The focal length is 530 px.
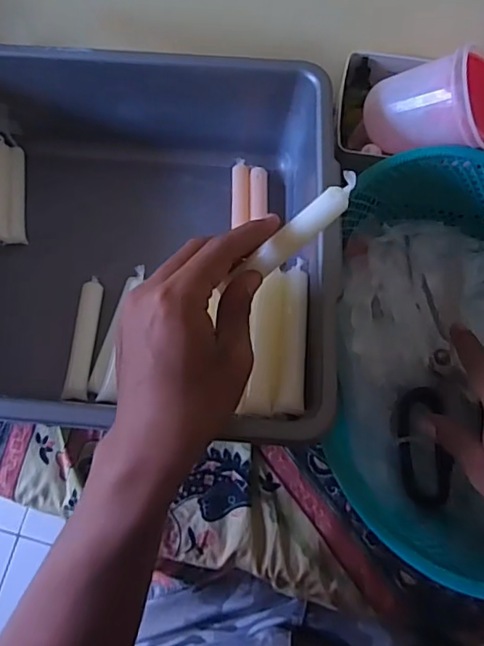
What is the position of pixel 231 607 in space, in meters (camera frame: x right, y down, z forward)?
(-0.013, 0.257, 0.539)

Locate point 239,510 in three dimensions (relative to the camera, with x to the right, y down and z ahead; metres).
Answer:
(-0.004, 0.142, 0.444)

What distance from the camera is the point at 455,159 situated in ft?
1.404

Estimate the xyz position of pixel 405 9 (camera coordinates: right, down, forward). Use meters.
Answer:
(0.132, -0.255, 0.399)

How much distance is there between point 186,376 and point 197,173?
29.4cm

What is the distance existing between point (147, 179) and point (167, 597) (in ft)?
1.309

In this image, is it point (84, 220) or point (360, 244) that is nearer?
point (360, 244)

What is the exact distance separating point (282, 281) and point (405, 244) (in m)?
0.148

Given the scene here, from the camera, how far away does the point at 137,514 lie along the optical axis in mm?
290

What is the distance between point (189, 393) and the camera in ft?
0.923

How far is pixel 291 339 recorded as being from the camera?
1.245ft

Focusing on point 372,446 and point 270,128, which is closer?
point 372,446

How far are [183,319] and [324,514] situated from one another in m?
0.246

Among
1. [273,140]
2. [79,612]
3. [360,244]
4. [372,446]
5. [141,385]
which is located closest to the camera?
[141,385]

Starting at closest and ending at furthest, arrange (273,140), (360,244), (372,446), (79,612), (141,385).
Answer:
(141,385) → (79,612) → (372,446) → (360,244) → (273,140)

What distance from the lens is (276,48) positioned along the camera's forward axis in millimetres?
445

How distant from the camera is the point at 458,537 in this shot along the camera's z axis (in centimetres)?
43.7

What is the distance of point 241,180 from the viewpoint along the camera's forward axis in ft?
1.659

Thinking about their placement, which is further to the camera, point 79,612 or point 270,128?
point 270,128

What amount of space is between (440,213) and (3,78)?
40.9cm

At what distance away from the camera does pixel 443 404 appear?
0.447 meters

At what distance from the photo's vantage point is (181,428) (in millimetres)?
285

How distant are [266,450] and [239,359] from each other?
181 mm
